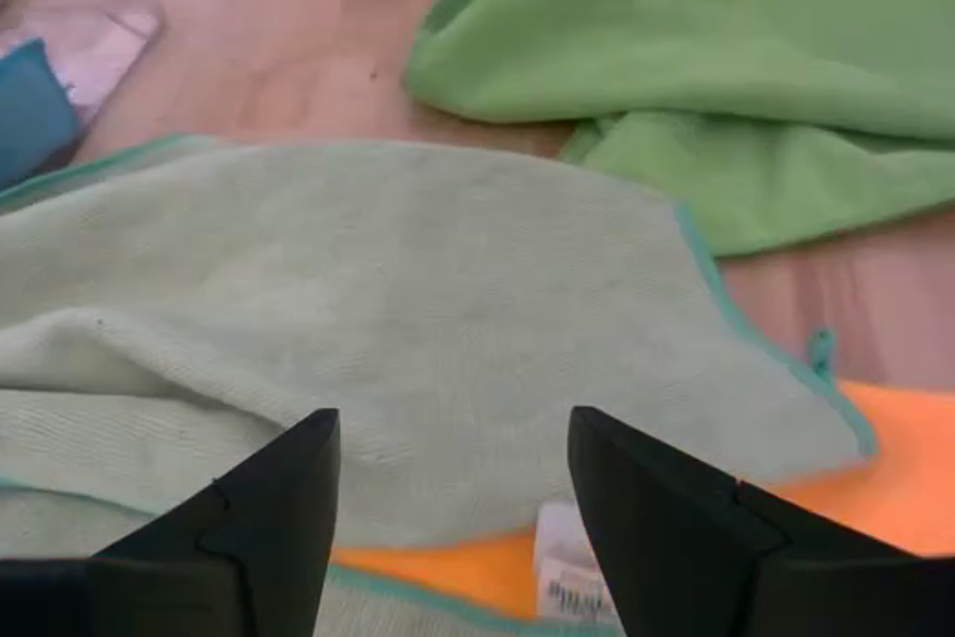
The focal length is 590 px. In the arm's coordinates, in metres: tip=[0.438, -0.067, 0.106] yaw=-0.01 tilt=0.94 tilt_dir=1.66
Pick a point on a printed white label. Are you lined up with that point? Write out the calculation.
Printed white label: pixel (568, 584)
Going straight down, the gripper lands at: (476, 560)
Gap right in the image ≈ 0.027 m
Gap up in the image ≈ -0.010 m
Image right, in the arm's axes = (cos(yaw), sin(yaw)) = (cos(-0.01), sin(-0.01)) = (1.000, -0.010)
Image up, in the arm's axes = (-sin(yaw), cos(yaw)) = (0.010, 1.000)
Move = gap right × image right + gap up × image up = 0.027 × (1.000, -0.010) + (-0.010) × (0.010, 1.000) = (0.027, -0.010) m
New position = tip + move = (0.438, -0.067) + (0.027, -0.010) = (0.465, -0.077) m
Distance to move = √(0.027² + (-0.010)²) = 0.029 m
Lined up (within 0.02 m)? 0.029 ≥ 0.02, so no
